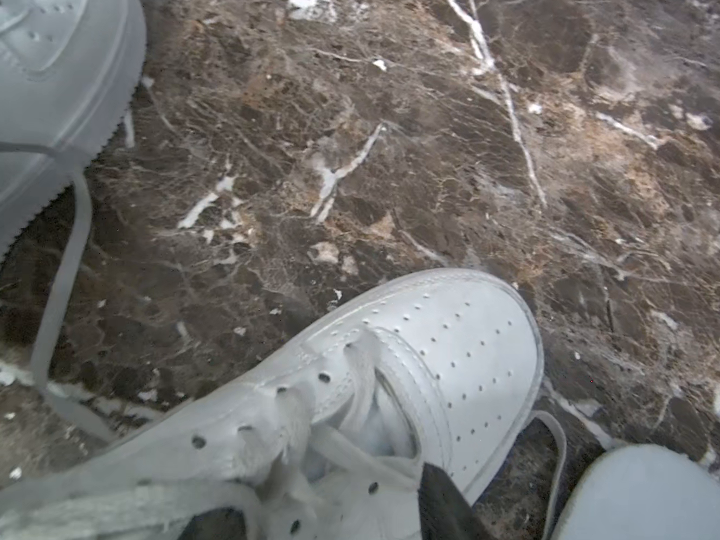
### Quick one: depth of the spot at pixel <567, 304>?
8.4 inches

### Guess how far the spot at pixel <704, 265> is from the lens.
9.2 inches

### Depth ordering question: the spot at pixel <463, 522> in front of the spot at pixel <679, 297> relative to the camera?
Yep

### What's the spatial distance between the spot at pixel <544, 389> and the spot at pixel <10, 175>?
10.7 inches

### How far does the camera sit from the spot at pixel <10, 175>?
5.8 inches

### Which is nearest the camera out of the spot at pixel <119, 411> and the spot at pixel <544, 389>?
The spot at pixel <119, 411>

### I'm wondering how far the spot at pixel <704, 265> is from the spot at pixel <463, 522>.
9.6 inches

